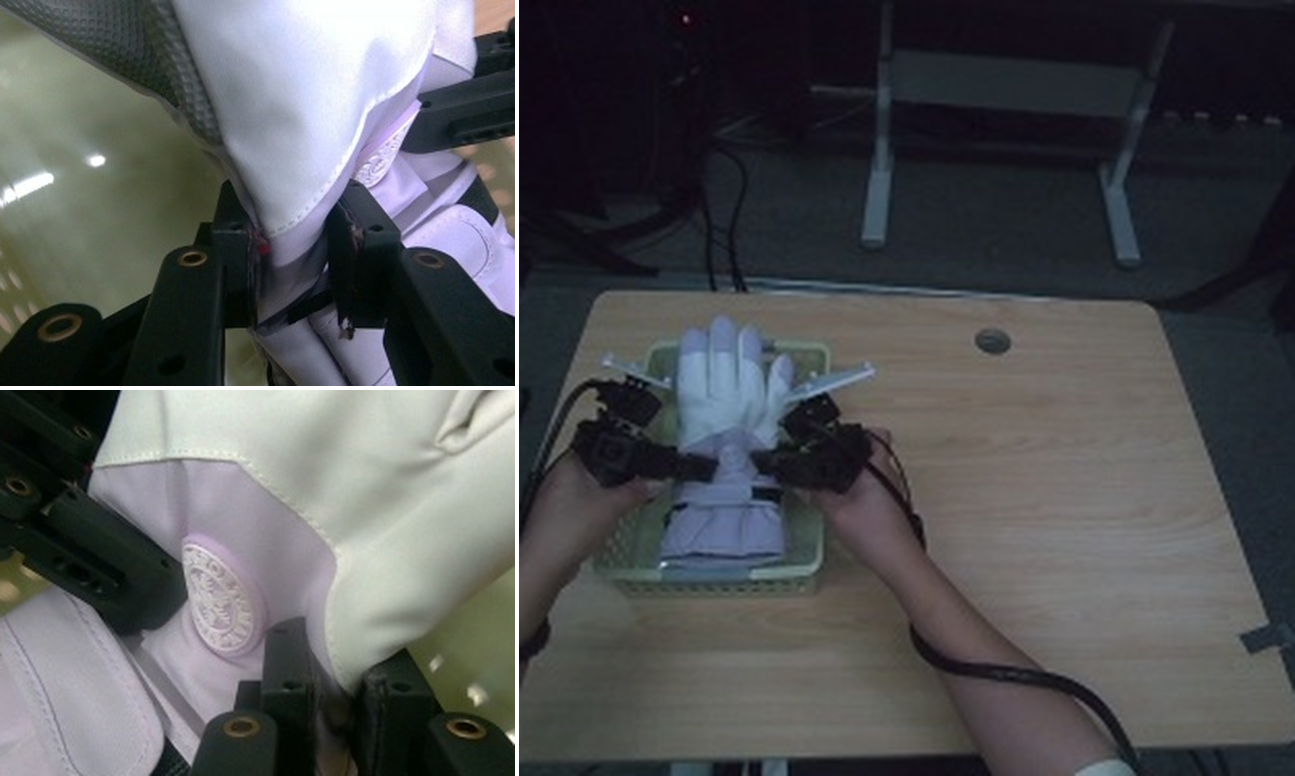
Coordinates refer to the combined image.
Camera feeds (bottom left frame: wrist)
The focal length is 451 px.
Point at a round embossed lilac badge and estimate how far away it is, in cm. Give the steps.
Location: (219, 599)
Endpoints: (217, 555), (232, 655)
Size in pixels = √((232 - 217)² + (655 - 555)²) = 101 px
True size ≈ 2.1 cm
Distance = focal length · true size / size in pixels = 451 · 2.1 / 101 = 9.4 cm
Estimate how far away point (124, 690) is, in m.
0.094
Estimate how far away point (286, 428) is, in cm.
7.7
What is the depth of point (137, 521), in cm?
9.9
